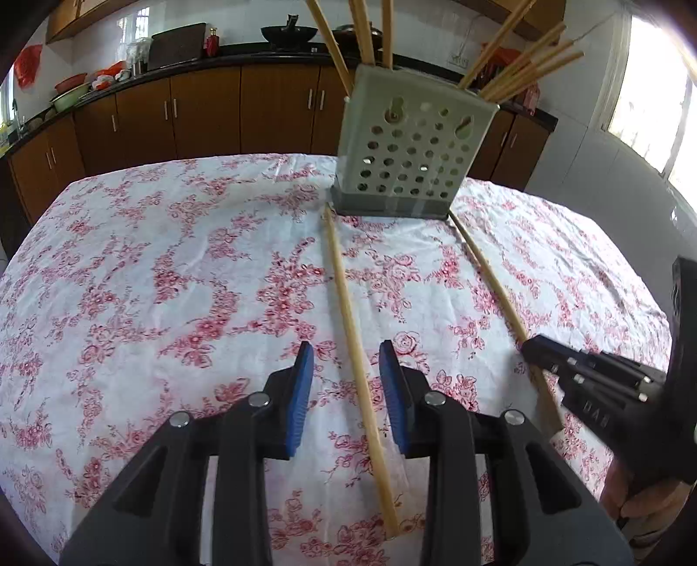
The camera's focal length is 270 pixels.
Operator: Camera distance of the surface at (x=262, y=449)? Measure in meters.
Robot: 0.062m
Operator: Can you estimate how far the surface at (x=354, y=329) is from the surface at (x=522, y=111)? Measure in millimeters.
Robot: 1750mm
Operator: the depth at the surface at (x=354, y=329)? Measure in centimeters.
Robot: 15.9cm
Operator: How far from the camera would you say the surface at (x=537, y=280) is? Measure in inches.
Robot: 9.1in
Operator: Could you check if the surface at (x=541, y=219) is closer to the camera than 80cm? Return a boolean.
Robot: True
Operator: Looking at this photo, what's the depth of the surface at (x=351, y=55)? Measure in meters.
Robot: 1.000m
